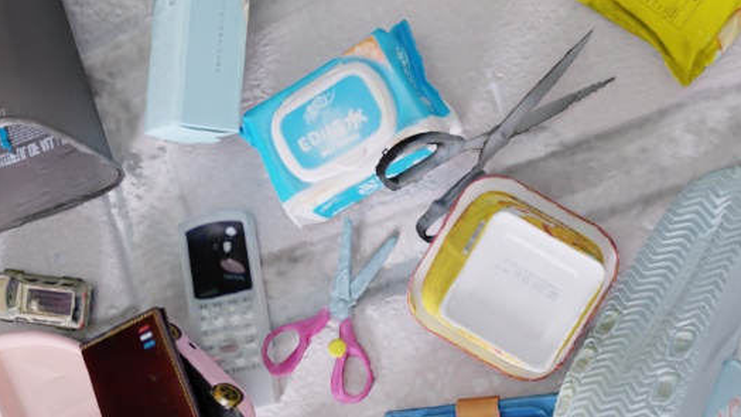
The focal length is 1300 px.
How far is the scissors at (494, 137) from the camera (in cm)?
86.4
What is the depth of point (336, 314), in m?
0.914
